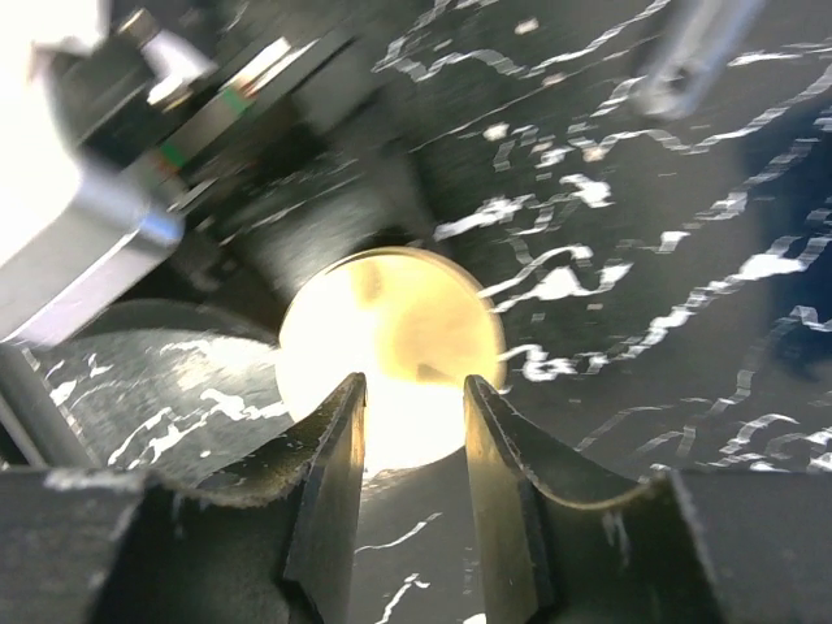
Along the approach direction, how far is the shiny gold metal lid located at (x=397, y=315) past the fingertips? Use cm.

3.7

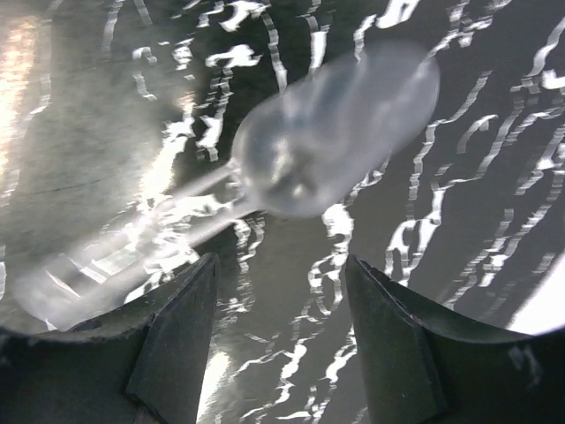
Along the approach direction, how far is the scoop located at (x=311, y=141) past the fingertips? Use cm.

7.0

